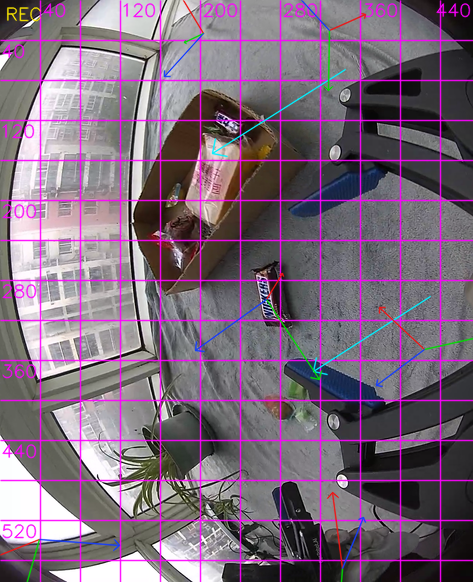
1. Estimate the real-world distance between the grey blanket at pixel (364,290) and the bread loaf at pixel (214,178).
approx. 193 mm
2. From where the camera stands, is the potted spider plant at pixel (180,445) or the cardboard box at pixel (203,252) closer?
the cardboard box
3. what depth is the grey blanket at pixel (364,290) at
approx. 188 mm
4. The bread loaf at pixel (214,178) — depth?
approx. 224 mm
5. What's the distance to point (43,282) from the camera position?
approx. 325 mm
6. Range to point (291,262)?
approx. 238 mm
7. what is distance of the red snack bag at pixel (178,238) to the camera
approx. 287 mm
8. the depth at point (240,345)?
approx. 312 mm
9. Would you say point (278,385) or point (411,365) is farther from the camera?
point (278,385)
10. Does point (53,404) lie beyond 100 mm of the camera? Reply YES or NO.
YES
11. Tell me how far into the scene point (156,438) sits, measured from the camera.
approx. 347 mm
